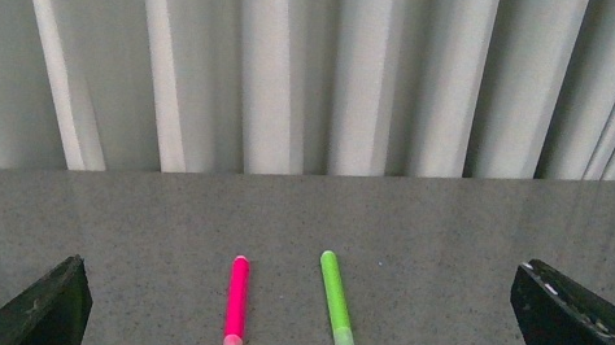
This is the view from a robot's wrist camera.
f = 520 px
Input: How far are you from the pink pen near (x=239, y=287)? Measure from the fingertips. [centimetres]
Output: About 37.2 centimetres.
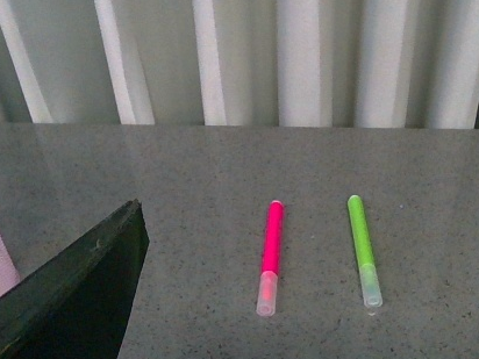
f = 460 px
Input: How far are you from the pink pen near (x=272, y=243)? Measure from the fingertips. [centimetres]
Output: About 35.7 centimetres.
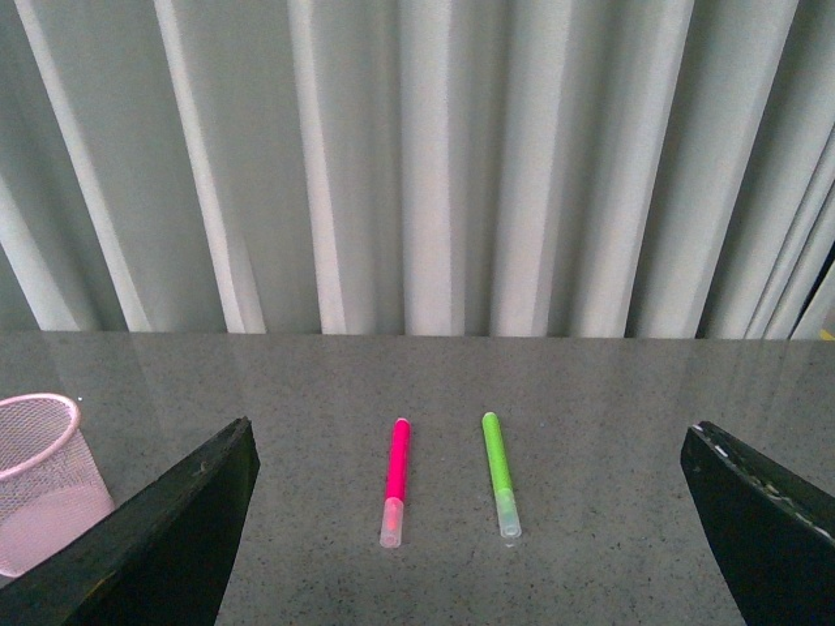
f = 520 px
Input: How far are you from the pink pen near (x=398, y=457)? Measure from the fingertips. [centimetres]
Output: About 36.6 centimetres.
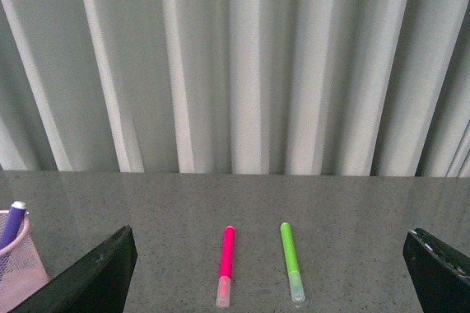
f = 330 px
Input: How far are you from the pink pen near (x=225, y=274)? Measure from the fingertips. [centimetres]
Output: About 33.8 centimetres.
